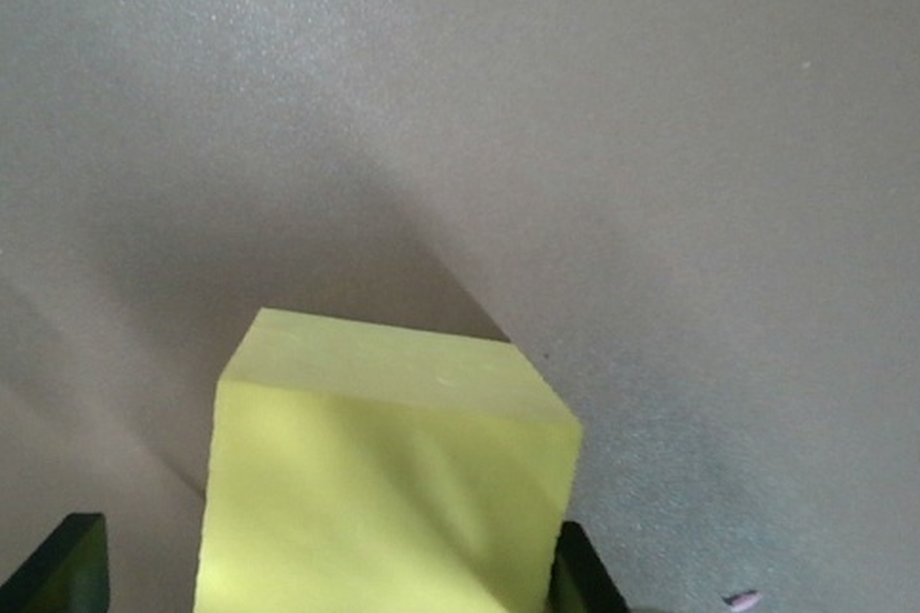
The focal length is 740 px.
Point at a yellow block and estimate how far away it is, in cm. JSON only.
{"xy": [393, 465], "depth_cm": 12.8}
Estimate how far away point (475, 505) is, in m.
0.129
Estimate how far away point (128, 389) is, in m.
0.187
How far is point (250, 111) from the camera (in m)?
0.176
